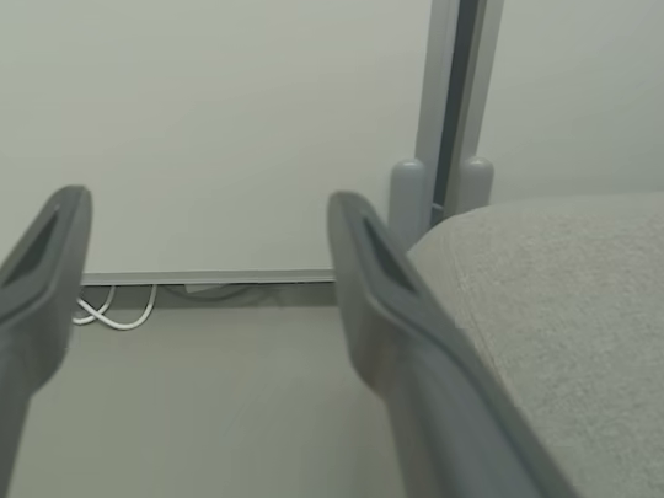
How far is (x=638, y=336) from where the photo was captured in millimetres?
339

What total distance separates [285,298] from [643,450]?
0.659 meters

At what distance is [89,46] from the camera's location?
62.0cm

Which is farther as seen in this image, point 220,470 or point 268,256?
point 268,256

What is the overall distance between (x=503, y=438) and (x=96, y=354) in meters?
0.802

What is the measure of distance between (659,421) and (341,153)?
0.504 m

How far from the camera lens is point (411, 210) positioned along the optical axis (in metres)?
0.800

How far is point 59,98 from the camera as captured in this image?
650mm

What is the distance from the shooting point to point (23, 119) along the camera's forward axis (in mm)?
658

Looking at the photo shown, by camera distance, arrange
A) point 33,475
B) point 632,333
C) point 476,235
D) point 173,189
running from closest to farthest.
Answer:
1. point 632,333
2. point 476,235
3. point 33,475
4. point 173,189

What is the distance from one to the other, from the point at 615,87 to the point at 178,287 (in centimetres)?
63.5

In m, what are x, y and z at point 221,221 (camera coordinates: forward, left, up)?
(0.778, 0.143, 0.035)

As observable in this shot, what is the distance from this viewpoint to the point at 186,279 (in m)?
0.823

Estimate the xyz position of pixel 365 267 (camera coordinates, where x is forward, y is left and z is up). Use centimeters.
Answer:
(9.1, -0.5, -0.2)

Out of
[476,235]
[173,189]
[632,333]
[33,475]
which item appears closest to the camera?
[632,333]

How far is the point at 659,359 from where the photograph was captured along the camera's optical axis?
0.324m

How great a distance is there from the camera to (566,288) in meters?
0.377

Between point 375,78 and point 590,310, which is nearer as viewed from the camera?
point 590,310

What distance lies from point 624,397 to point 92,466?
0.551 m

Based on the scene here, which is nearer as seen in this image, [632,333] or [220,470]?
[632,333]

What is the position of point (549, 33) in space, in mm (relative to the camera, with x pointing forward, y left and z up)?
(693, -238, 240)

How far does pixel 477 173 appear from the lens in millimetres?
780

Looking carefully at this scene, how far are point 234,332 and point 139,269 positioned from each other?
0.158m
